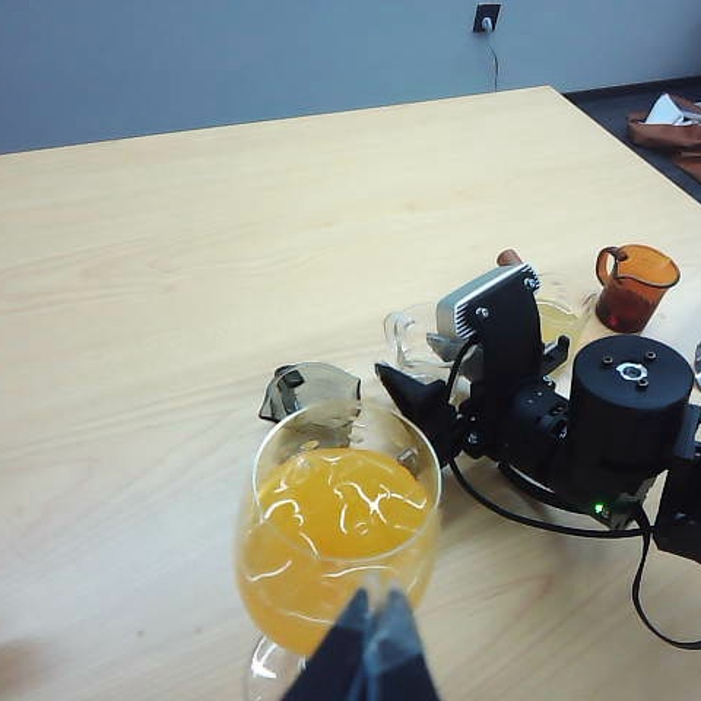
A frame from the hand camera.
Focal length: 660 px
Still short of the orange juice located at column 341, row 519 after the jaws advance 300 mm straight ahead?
no
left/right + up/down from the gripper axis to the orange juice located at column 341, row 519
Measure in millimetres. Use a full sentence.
The sideways and vertical offset from the gripper's axis to the orange juice located at column 341, row 519 is 29 mm to the left and 96 mm down.
